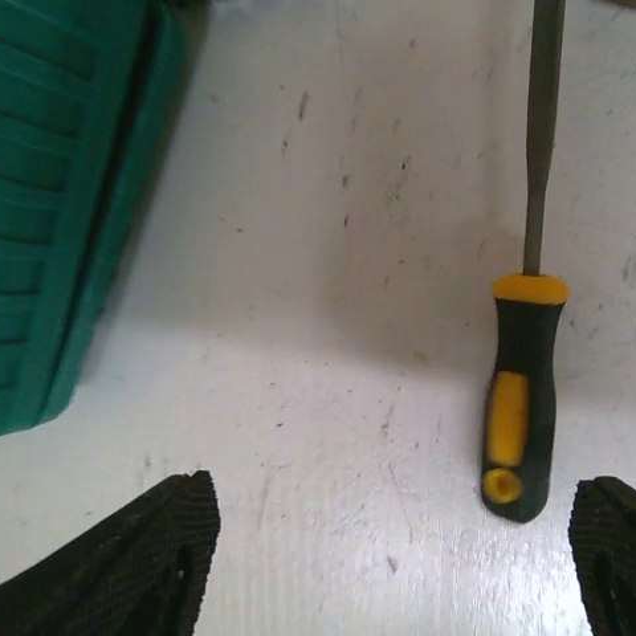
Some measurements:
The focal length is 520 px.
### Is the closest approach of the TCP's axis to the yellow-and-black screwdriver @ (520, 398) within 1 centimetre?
nope

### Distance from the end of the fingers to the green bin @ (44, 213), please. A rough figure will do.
11 centimetres

